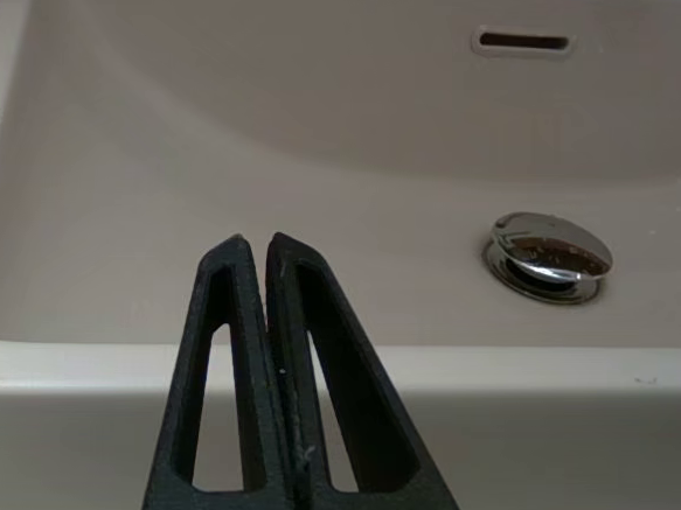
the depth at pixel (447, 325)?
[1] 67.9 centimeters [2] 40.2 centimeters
2
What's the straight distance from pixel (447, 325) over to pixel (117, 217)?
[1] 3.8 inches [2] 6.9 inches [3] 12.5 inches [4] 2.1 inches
2
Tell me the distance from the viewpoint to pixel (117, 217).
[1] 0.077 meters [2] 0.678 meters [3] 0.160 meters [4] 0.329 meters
4
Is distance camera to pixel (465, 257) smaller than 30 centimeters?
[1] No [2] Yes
1
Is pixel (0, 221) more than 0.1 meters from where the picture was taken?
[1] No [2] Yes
2
